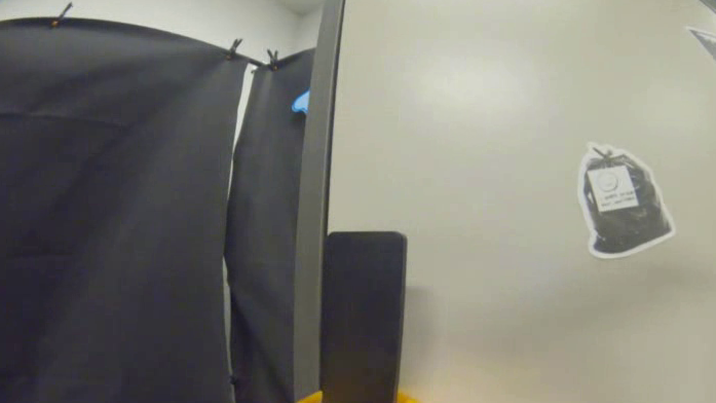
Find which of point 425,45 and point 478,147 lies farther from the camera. point 425,45
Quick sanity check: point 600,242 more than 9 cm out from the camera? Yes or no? yes
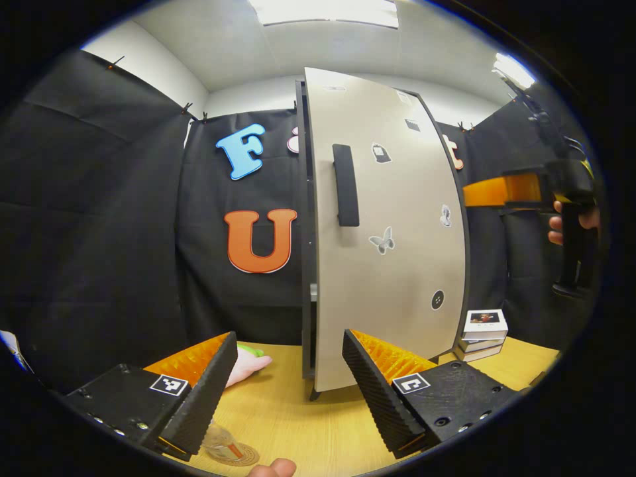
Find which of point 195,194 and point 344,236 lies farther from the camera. point 195,194
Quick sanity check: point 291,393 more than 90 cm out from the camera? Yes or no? no
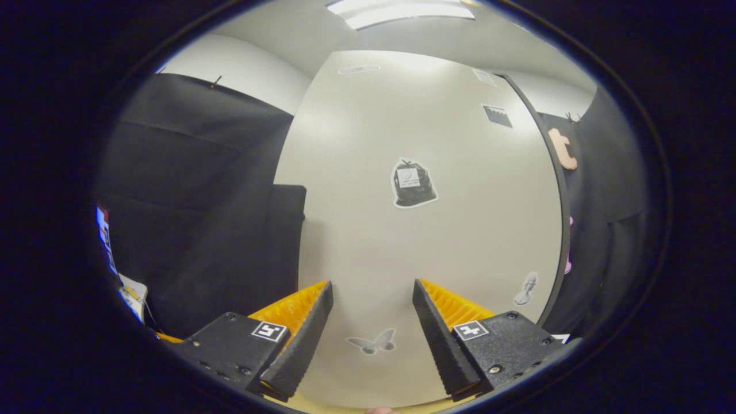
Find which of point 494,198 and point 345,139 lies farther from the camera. point 345,139
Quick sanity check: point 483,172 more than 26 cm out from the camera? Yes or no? no
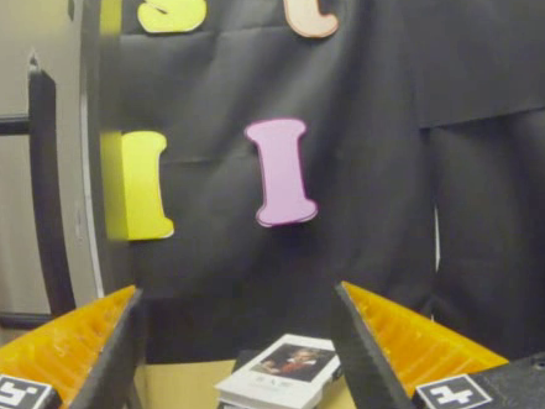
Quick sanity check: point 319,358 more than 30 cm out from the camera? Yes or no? yes
